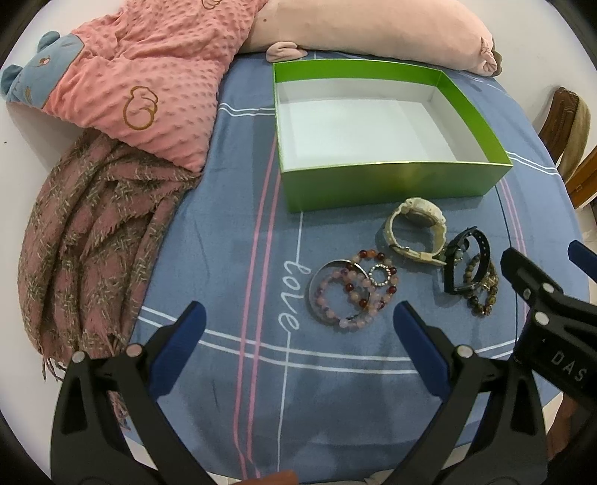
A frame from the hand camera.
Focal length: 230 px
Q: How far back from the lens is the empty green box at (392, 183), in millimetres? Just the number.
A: 204
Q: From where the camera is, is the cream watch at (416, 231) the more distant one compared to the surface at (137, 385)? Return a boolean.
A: true
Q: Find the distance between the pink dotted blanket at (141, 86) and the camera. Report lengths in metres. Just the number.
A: 0.173
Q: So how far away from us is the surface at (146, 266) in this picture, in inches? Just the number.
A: 8.4
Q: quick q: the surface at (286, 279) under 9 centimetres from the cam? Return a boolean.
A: false
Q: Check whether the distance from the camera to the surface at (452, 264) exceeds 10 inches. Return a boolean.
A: false
